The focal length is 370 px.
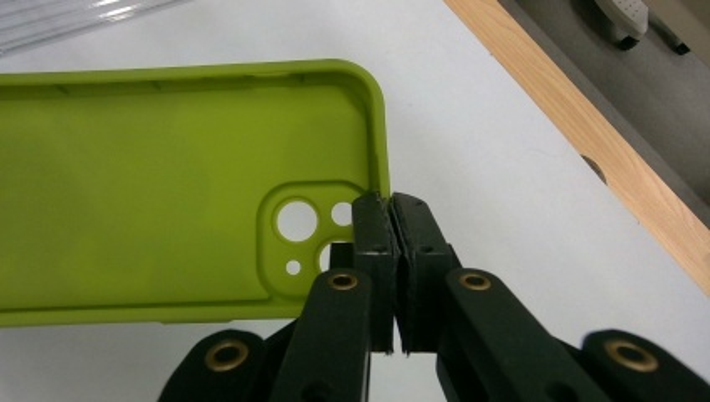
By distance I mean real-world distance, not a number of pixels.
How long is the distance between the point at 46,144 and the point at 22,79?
0.056 feet

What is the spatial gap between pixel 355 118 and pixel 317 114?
1.0 cm

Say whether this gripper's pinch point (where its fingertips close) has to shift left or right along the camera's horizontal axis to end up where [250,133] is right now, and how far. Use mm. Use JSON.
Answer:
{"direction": "left", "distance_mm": 37}

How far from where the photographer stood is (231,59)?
26.2cm

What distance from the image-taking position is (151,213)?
96mm

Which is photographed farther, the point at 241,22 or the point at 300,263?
the point at 241,22

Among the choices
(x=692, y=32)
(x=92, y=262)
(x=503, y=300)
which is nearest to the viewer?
(x=503, y=300)

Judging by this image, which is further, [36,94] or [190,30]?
[190,30]

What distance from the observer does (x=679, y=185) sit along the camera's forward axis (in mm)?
1304

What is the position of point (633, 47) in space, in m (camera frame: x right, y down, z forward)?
(1.173, -0.641, 1.516)

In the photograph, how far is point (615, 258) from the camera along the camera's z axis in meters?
0.294

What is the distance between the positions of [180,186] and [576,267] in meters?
0.292

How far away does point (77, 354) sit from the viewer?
0.180 metres

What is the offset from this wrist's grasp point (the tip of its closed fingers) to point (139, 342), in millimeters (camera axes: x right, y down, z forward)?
(-121, 68, 76)

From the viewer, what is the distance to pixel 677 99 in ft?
4.837

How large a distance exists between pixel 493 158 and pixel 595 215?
0.102 m

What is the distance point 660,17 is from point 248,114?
1.398 m

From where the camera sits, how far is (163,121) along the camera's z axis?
0.323 feet

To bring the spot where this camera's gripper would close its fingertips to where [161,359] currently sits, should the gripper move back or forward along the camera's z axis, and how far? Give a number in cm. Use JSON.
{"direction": "forward", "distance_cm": 7.6}

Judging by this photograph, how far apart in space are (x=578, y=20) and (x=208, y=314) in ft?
6.091

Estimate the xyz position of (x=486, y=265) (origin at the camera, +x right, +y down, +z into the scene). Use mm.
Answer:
(94, 47, 260)

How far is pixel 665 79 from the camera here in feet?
4.926

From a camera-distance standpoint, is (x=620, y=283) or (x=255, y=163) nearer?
(x=255, y=163)

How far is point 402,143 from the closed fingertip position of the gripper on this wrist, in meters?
0.174

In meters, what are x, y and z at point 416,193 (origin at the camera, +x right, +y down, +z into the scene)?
(0.045, -0.005, 0.265)

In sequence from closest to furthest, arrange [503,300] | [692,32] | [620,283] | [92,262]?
[503,300] → [92,262] → [620,283] → [692,32]

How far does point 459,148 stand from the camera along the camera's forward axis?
0.290 meters
